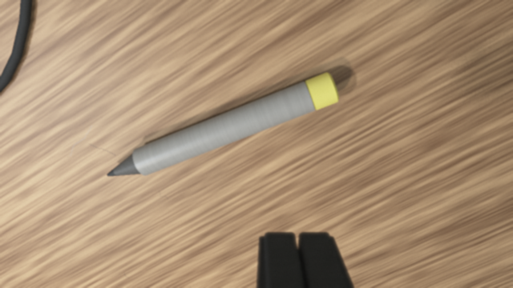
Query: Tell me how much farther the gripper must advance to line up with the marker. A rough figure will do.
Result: 88 mm
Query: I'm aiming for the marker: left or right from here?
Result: left
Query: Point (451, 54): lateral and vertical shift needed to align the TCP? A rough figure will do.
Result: right by 85 mm, then up by 35 mm
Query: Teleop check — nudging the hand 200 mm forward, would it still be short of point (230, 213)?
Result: no
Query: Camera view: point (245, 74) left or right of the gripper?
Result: left
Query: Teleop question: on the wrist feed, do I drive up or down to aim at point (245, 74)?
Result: up
